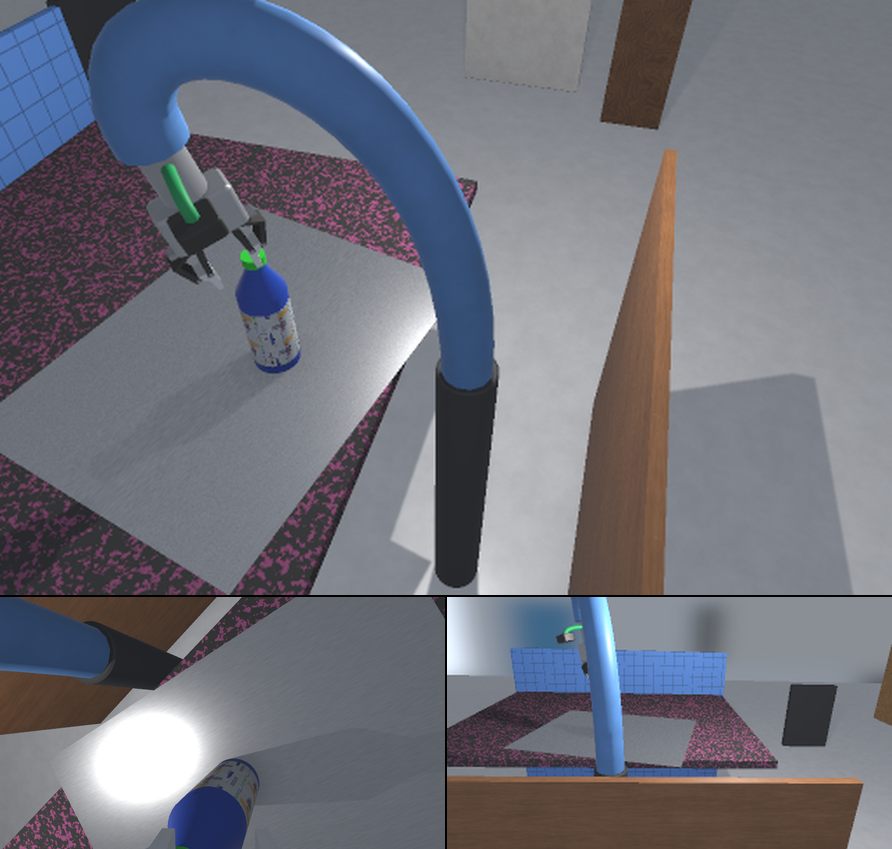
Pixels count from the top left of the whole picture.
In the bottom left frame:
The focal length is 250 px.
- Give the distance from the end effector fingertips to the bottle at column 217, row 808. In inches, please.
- 2.3 in
